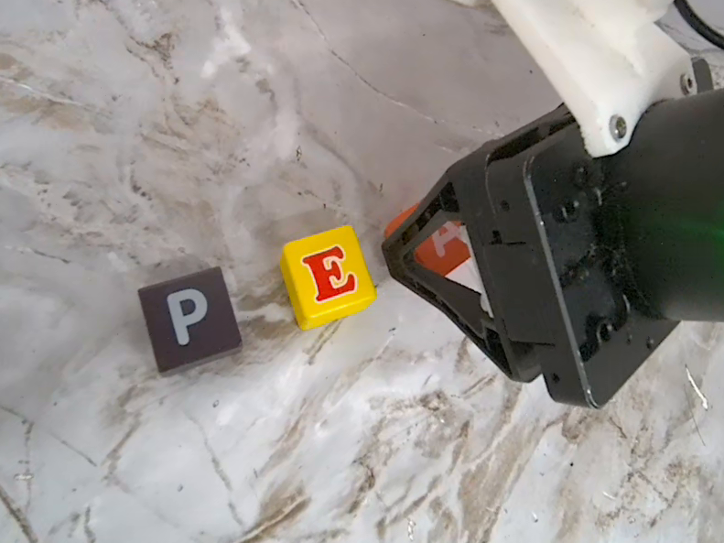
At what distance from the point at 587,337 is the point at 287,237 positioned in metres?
0.133

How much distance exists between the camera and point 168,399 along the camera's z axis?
0.743 feet

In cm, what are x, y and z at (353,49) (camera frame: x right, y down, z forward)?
(-0.3, -9.4, 27.9)

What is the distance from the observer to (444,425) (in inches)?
9.69

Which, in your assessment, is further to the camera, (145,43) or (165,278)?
(145,43)

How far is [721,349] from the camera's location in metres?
0.283

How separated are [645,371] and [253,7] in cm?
23.0

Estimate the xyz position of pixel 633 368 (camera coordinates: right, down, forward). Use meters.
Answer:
(0.073, 0.024, 0.164)

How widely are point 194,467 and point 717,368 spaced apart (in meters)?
0.230

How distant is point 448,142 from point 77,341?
170 mm

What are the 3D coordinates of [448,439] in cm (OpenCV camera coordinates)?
(3.5, 6.2, 24.5)

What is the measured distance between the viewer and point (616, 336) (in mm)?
159

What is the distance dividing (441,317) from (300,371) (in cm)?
6.2

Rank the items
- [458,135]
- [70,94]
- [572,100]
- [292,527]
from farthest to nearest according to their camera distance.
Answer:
[458,135]
[70,94]
[292,527]
[572,100]

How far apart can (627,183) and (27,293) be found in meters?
0.202

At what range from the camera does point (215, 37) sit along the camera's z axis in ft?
0.872

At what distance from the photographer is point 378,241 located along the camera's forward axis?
0.259m

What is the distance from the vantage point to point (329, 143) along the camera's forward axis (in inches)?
10.43

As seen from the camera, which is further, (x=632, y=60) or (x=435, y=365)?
(x=435, y=365)

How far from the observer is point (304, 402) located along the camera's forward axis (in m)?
0.237

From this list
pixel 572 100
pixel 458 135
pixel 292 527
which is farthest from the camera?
pixel 458 135

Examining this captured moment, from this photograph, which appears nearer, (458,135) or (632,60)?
(632,60)

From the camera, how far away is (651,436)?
0.264 metres
